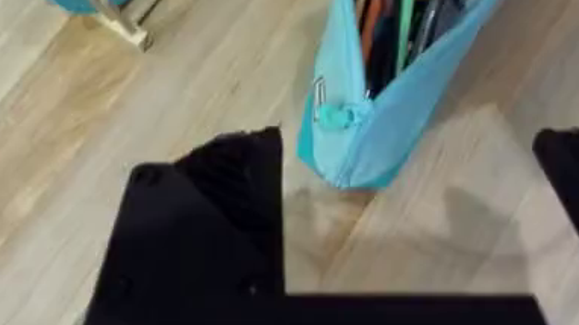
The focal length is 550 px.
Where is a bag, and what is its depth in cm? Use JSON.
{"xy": [361, 131], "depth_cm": 35.4}
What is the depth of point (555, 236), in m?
0.40
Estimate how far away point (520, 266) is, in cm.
39.7
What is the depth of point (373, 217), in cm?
42.1
